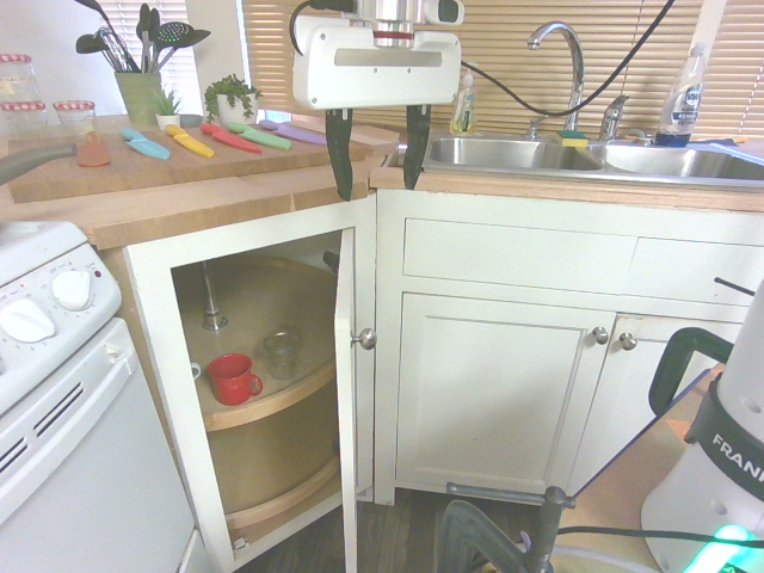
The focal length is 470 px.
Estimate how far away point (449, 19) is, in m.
0.483
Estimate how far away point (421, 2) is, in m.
0.447
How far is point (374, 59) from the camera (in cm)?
46.9
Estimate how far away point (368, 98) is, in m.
0.479
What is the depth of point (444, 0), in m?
0.469
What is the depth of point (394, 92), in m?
0.495
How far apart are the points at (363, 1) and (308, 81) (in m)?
0.090
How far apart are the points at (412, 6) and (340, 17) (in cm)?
6.9
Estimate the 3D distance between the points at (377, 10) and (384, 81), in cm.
6.7
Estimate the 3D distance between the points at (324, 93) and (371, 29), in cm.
8.0
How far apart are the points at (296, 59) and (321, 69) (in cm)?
2.8
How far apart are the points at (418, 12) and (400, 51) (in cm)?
4.3
